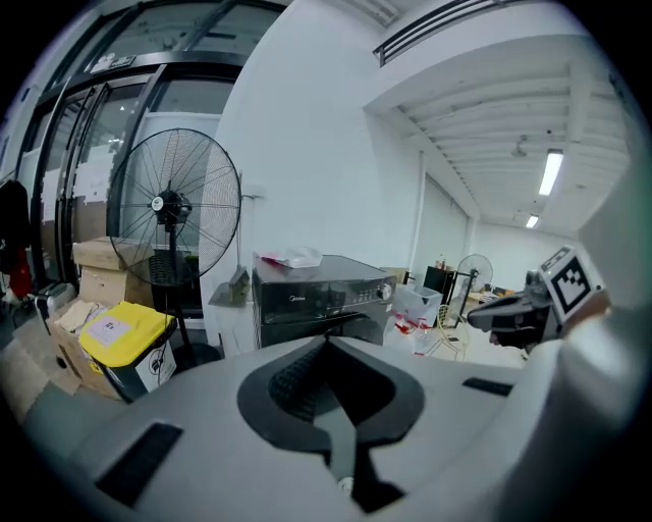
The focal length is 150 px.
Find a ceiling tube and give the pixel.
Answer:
[550,171]

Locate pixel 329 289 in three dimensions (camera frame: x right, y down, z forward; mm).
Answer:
(13, 93, 495)

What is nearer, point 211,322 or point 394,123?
point 211,322

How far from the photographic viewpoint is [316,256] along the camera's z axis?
2.219 feet

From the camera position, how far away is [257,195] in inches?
39.14

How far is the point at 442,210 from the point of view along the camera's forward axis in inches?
107.99

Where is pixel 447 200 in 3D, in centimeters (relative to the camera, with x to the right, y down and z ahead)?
(276.8, -136.9, 281.6)

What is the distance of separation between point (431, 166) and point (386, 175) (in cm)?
140.9

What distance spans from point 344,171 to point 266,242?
0.933 metres

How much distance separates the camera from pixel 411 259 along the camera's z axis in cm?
205.0

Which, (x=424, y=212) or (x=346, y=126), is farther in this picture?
(x=424, y=212)

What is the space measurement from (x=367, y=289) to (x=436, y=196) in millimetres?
3124

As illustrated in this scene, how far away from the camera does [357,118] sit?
120.9cm

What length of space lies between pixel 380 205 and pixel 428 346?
1.552 meters

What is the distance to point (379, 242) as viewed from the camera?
5.512ft

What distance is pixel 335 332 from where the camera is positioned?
0.509 m

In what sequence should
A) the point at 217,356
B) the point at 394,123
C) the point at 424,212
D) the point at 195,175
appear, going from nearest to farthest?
the point at 195,175
the point at 217,356
the point at 394,123
the point at 424,212

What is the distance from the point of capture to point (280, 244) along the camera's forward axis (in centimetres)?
115.5
